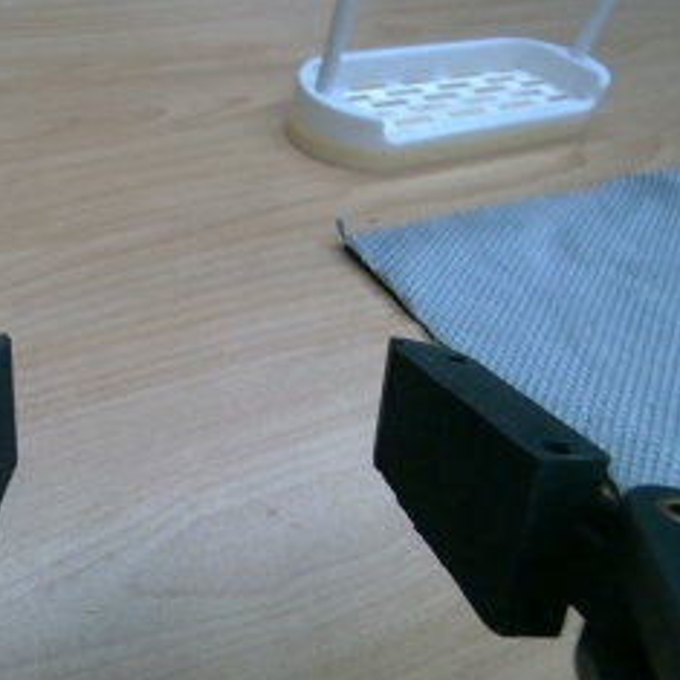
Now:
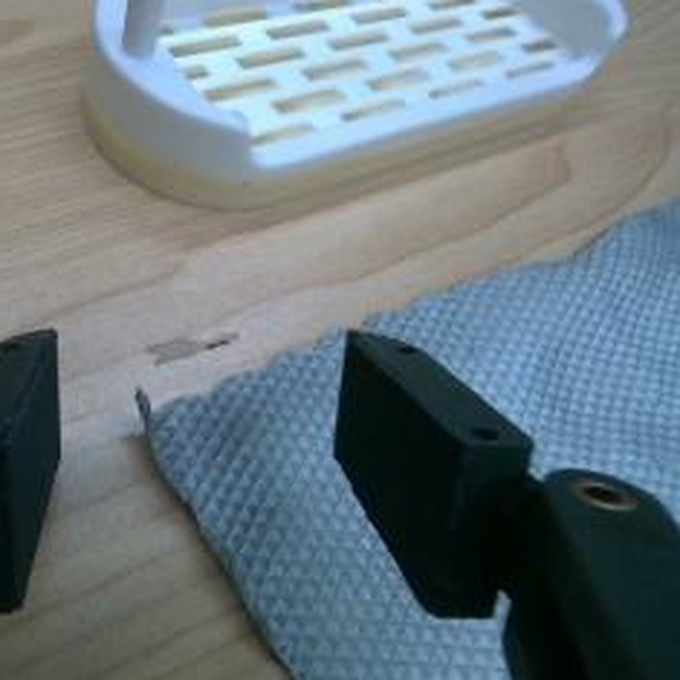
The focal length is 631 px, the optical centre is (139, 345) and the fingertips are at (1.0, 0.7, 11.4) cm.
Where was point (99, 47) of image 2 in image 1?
[302, 89]
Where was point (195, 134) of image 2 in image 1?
[354, 125]
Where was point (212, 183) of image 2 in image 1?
[363, 153]
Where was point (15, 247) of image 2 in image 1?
[259, 182]
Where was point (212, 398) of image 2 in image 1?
[372, 233]
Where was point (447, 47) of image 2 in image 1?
[498, 98]
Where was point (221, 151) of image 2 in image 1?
[368, 134]
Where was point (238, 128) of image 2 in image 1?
[379, 120]
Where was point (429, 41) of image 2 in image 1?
[486, 96]
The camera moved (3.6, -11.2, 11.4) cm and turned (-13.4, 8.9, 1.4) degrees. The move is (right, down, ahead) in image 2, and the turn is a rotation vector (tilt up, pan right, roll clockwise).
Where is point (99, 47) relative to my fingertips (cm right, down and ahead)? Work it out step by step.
Same point in image 1: (302, 89)
Lens distortion: small
Corrected for the turn = (302, 89) rotated by (13.4, -8.9, -1.4) degrees = (206, -97)
Parallax in y = -97 - 47 = -144 px
Pixels from centre = -97 - 345 = -442 px
Depth = (focal length * move down - pixels from centre * move ahead) / parallax = (631 * (-11.2) - (-442) * 11.4) / (-144) = (-7067.2 - (-5038.8)) / (-144) = -2028.4 / (-144) = 14.1 cm
Right of the camera = (x - centre x) * depth / focal length = (99 - 139) * 14.1 / 631 = -0.9 cm
Down from the camera = (y - centre y) * depth / focal length = (47 - 345) * 14.1 / 631 = -6.7 cm
Offset = (right, down, depth) - fingertips = (-0.9, -6.7, 14.1) - (1.0, 0.7, 11.4) = (-1.9, -7.4, 2.7) cm
Is that point where the fingertips would close? no
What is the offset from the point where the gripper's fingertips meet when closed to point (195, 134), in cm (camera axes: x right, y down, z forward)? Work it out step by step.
Same point in image 1: (354, 125)
Lens distortion: small
Corrected for the turn = (354, 125) rotated by (13.4, -8.9, -1.4) degrees = (260, -50)
Parallax in y = -50 - 134 = -184 px
Pixels from centre = -50 - 345 = -395 px
Depth = (focal length * move down - pixels from centre * move ahead) / parallax = (631 * (-11.2) - (-395) * 11.4) / (-184) = (-7067.2 - (-4503)) / (-184) = -2564.2 / (-184) = 13.9 cm
Right of the camera = (x - centre x) * depth / focal length = (195 - 139) * 13.9 / 631 = 1.2 cm
Down from the camera = (y - centre y) * depth / focal length = (134 - 345) * 13.9 / 631 = -4.6 cm
Offset = (right, down, depth) - fingertips = (1.2, -4.6, 13.9) - (1.0, 0.7, 11.4) = (0.2, -5.3, 2.5) cm
Is that point where the fingertips would close? no
